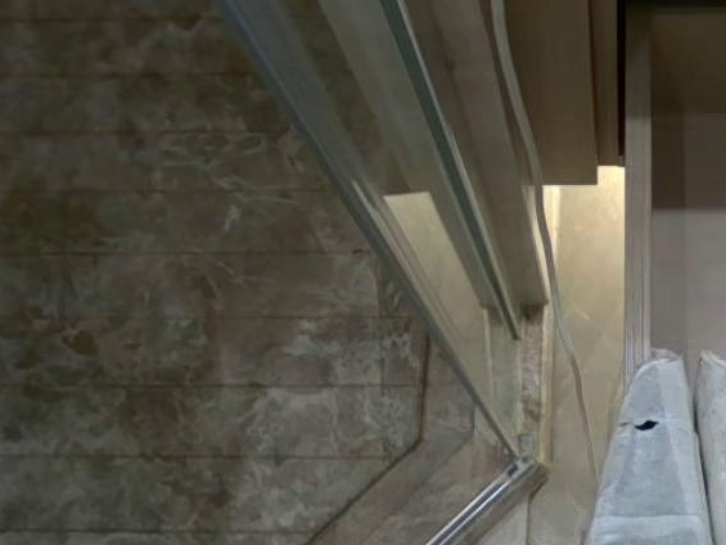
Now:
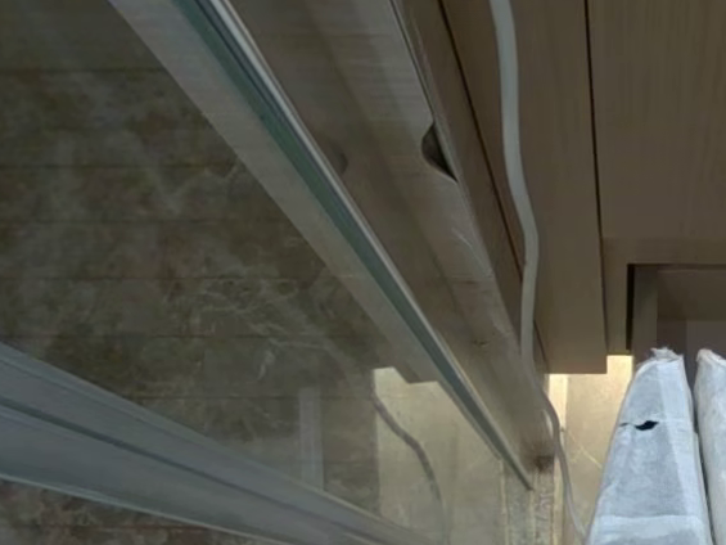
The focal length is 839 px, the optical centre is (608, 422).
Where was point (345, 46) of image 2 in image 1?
out of view
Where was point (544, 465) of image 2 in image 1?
[532, 315]
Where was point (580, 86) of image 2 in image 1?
out of view
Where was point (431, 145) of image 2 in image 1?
out of view
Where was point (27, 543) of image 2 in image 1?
out of view
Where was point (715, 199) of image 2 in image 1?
out of view
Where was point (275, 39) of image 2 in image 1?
out of view
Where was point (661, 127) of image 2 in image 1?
out of view
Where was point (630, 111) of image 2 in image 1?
out of view
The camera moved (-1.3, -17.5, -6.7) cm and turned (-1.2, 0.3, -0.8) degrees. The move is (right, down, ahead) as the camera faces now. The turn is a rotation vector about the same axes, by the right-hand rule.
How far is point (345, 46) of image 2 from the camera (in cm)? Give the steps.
Match in image 1: out of view, so can't triangulate
Estimated depth ≈ 27.6 cm
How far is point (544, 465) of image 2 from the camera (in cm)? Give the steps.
Match in image 1: (532, 315)
Lens distortion: small
Corrected for the turn = (532, 315) rotated by (1.2, -0.3, 0.8) degrees = (529, 296)
Parallax in y = 296 - 465 = -169 px
Pixels from centre = 296 - 422 = -126 px
Depth = (focal length × move down - pixels from centre × move ahead) / parallax = (839 × (-17.5) - (-126) × (-6.7)) / (-169) = (-14682.5 - 844.2) / (-169) = -15526.7 / (-169) = 91.9 cm
